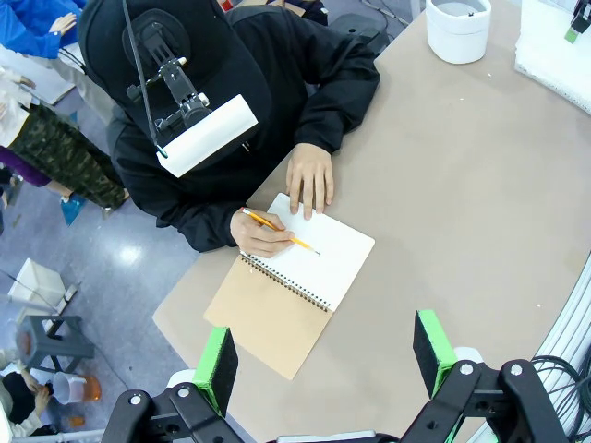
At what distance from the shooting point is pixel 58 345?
146.9cm

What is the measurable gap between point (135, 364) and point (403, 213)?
1673 mm

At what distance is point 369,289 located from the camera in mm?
541

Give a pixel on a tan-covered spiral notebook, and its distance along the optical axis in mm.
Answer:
(295, 277), 582 mm

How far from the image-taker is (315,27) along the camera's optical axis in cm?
56.4

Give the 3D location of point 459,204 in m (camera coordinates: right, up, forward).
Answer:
(0.289, 0.037, 0.537)

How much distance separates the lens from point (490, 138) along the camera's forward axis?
0.552 meters

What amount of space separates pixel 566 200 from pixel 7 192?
13.898ft

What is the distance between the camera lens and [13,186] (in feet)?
8.653

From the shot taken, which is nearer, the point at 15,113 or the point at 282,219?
the point at 282,219

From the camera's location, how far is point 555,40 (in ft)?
1.810

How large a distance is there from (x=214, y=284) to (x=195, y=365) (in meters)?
0.164

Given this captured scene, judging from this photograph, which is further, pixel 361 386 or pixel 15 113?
pixel 15 113

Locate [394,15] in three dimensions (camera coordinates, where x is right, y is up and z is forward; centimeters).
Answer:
(67.2, 140.5, 185.6)

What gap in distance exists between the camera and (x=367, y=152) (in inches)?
24.36

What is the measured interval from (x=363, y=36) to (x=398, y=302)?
4.288ft

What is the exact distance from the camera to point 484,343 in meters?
0.453
